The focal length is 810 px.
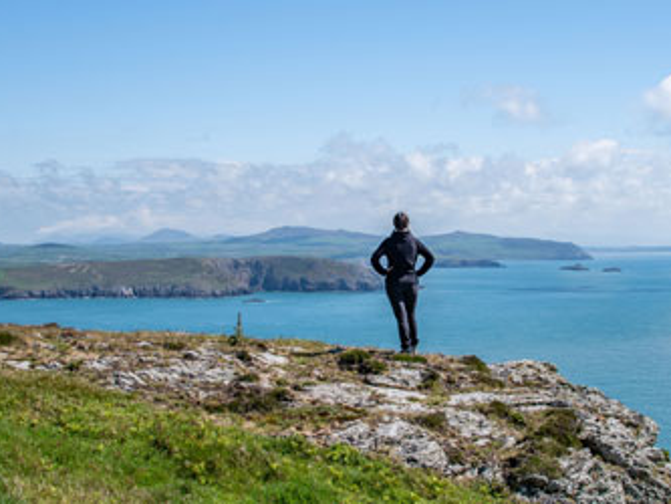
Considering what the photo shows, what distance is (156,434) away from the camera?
1508 centimetres

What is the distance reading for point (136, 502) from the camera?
468 inches

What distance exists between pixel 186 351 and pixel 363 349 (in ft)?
18.4

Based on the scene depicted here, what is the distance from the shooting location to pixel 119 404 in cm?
1790

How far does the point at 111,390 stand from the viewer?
64.4ft

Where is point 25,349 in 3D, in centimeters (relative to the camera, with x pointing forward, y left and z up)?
(2434, 890, -283)

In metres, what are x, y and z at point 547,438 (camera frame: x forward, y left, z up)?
(16.72, -4.44, -3.91)

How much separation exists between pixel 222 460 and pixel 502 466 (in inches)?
214

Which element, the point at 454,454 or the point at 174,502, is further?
the point at 454,454

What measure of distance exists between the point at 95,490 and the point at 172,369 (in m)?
9.68

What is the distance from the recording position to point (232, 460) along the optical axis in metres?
14.0

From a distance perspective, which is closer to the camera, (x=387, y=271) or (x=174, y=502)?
(x=174, y=502)

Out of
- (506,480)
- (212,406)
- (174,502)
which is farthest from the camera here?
(212,406)

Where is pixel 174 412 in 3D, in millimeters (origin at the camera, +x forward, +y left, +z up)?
(17616, 3383, -3407)

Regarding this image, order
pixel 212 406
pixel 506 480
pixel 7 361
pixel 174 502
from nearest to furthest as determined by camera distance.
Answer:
1. pixel 174 502
2. pixel 506 480
3. pixel 212 406
4. pixel 7 361

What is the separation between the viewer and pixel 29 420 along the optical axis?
51.5 feet

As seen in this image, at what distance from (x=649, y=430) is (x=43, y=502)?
1420cm

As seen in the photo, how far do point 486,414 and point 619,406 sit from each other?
15.5ft

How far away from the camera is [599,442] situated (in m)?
16.9

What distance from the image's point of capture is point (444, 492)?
45.3ft

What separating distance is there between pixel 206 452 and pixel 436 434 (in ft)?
16.9

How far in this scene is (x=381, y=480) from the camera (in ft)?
45.9
